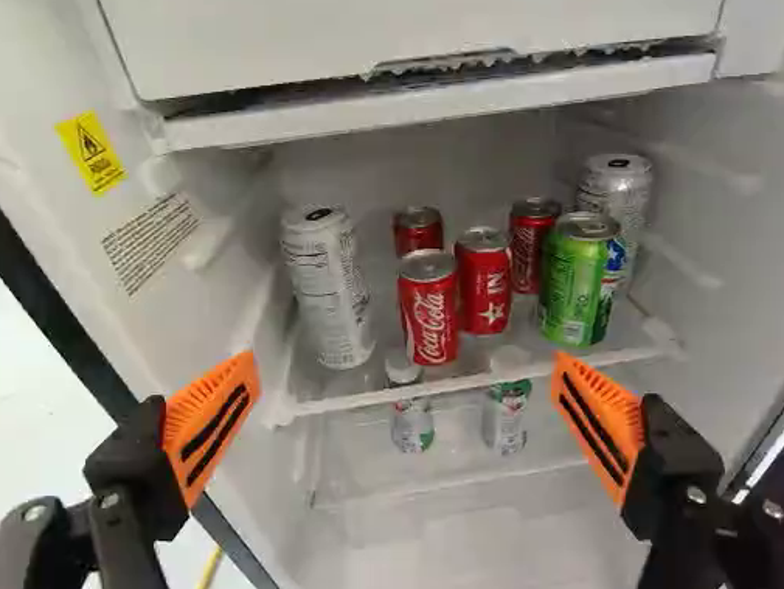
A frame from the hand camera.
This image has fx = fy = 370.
Measure the width of the tall white can near 328,288 from the image. Measure in cm. 5.9 centimeters
Depth estimate for the tall white can near 328,288, please. Measure in cm. 31.5 centimeters
From where this photo was taken, how far away is the green can near 576,282, in cm? 31.8 centimeters
What is the longest dimension of the tall white can near 328,288, in cm? 15.5 centimeters
i need the depth for the tall silver can near 617,188
Measure in cm. 32.9 centimeters
Distance from the tall silver can near 617,188 to the green can near 576,282, in cm? 9.3 centimeters
